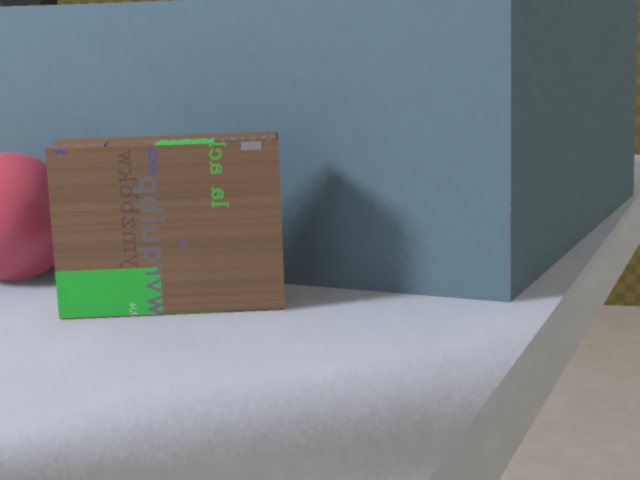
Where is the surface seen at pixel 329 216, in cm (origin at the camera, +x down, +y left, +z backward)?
(-1.0, -0.4, -47.3)

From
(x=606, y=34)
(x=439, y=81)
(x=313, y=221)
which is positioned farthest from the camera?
(x=606, y=34)

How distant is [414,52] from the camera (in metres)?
0.44

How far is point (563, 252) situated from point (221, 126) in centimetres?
16.6

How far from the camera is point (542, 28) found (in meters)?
0.47

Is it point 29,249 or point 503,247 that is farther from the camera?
point 29,249

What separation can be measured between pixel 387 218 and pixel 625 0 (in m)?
0.24

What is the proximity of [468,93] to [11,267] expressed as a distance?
0.684 ft

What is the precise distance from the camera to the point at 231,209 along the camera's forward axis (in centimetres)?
43.7

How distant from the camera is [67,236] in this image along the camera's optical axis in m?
0.44

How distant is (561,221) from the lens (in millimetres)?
516

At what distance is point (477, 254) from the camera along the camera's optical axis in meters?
0.45

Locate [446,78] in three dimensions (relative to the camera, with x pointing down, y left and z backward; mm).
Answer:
(-62, -49, -440)

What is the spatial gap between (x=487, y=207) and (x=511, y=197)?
0.033 feet

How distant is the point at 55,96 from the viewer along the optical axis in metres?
0.52

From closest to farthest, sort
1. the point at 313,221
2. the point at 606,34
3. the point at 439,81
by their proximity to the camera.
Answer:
the point at 439,81 < the point at 313,221 < the point at 606,34

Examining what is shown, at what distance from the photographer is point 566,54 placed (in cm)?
50.6

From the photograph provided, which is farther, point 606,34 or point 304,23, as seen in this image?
point 606,34

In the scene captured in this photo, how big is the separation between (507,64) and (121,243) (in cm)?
16.1

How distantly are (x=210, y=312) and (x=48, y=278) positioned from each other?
0.10 meters

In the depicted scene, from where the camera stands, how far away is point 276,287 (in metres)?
0.44

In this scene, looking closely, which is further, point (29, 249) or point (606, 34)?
point (606, 34)

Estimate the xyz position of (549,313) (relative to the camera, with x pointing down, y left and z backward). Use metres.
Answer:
(0.028, -0.086, -0.430)
